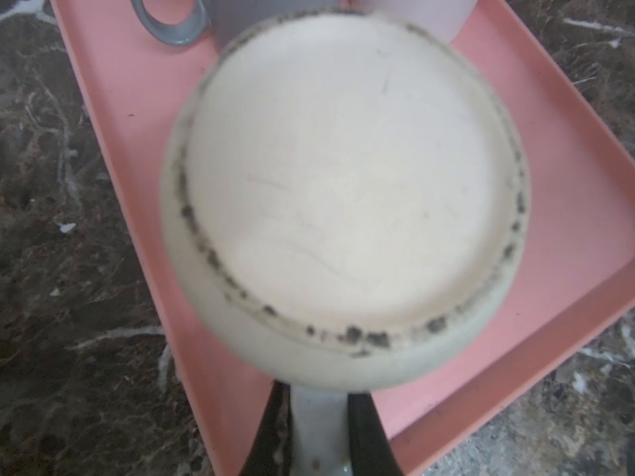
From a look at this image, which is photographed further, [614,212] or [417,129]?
[614,212]

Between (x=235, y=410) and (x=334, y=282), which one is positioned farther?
(x=235, y=410)

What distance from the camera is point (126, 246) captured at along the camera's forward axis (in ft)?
0.455

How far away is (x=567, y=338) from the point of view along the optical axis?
0.435ft

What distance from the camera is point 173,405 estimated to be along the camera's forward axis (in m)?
0.122

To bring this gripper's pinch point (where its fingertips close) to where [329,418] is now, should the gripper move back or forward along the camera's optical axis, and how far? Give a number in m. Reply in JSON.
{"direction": "back", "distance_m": 0.030}

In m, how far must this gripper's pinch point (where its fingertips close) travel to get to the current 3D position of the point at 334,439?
0.032

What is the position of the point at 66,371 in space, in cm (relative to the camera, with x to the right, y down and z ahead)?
(-11.6, 5.8, 12.3)

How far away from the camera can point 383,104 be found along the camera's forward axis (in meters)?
0.056

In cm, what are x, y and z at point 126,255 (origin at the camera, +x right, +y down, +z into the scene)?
(-9.9, 0.8, 13.8)

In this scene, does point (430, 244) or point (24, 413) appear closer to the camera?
point (430, 244)

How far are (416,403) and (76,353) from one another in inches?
6.41

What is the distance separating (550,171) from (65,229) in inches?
11.06

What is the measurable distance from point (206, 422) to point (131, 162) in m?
0.129

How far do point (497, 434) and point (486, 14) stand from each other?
25.1 centimetres

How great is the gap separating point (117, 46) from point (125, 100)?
3.9 cm

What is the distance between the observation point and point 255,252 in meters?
0.048

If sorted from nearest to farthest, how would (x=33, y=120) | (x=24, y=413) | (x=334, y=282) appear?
(x=334, y=282) < (x=24, y=413) < (x=33, y=120)

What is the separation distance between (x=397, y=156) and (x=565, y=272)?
6.33 inches

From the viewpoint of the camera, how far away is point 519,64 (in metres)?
0.185

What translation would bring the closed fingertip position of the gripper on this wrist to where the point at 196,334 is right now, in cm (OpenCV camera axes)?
(-5.7, -0.8, 3.2)

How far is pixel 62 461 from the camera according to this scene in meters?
0.114

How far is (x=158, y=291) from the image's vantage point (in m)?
0.122

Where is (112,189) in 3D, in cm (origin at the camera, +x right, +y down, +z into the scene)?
(-11.2, -2.5, 14.6)

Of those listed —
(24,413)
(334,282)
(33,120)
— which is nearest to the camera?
(334,282)

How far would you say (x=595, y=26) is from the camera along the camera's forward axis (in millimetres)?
206

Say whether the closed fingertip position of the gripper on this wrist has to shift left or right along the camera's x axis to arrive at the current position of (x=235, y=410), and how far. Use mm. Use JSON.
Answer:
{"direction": "left", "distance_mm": 36}
